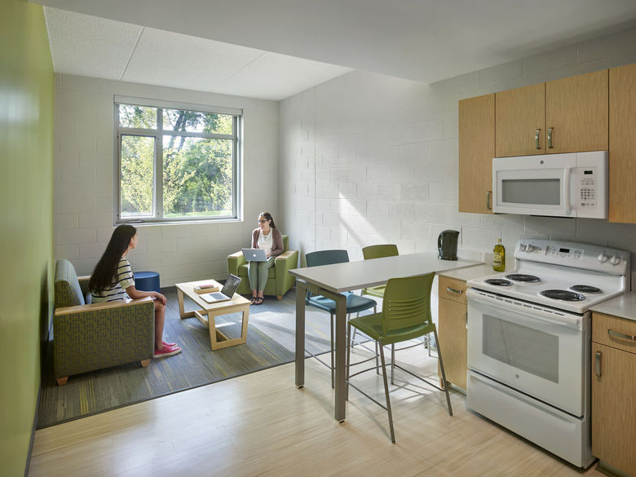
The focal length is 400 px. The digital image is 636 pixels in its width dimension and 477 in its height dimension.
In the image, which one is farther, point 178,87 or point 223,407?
point 178,87

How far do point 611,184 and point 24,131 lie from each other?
330 centimetres

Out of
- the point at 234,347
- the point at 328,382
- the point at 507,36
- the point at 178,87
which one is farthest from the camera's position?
the point at 178,87

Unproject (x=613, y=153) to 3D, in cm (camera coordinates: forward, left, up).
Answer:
(222, -163, 47)

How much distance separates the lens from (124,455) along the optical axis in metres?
2.23

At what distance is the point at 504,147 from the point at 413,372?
1.84m

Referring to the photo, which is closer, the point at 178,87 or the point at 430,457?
the point at 430,457

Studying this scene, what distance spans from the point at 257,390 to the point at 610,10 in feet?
10.6

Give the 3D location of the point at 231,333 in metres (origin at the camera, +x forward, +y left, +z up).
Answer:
(4.07, 0.88, -0.96)

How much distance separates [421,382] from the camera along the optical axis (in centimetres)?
307

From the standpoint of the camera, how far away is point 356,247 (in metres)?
4.77

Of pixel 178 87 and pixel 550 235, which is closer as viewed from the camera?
pixel 550 235

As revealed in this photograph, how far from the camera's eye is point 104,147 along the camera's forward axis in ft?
17.5

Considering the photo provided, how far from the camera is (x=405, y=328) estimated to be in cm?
258

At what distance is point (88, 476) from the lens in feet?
6.74

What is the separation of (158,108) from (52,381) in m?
3.99

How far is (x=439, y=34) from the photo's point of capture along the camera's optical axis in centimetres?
258

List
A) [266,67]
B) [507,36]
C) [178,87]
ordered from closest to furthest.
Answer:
[507,36]
[266,67]
[178,87]

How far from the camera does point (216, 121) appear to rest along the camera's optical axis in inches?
246

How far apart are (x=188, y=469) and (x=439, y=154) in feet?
10.0

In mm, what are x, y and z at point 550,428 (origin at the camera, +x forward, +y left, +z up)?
(2186, -1260, -1028)

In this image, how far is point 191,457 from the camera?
87.4 inches

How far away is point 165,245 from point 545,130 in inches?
196
